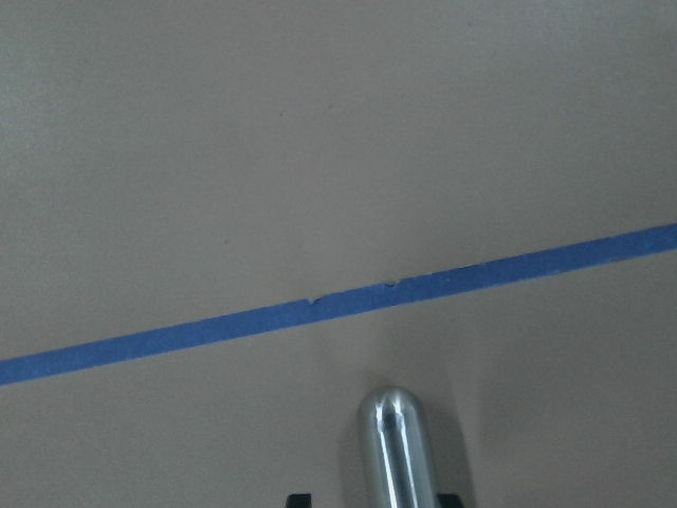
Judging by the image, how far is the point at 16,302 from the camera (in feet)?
0.649

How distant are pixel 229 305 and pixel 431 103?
114mm

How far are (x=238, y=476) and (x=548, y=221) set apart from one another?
5.98 inches

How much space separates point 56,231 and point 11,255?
2.1cm

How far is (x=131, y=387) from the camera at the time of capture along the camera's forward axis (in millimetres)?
190

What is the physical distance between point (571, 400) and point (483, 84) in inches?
4.98

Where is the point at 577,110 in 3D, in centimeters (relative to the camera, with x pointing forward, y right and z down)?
(19.5, 9.4, -5.8)

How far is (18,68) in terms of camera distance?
0.697 feet

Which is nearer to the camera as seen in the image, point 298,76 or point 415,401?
point 415,401

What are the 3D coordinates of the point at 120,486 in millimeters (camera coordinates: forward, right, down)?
(185, -83, 87)

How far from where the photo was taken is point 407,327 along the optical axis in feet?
0.614

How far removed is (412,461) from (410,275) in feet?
0.219

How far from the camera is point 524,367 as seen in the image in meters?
0.182

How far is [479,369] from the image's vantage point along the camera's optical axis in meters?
0.183

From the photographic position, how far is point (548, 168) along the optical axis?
192 millimetres

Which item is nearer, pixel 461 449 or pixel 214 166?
pixel 461 449

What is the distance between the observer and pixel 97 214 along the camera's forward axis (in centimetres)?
20.1

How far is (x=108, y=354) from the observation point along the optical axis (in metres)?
0.193

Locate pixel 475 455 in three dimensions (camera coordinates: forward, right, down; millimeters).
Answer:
(179, 50, 72)

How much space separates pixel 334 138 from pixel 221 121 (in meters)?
0.048
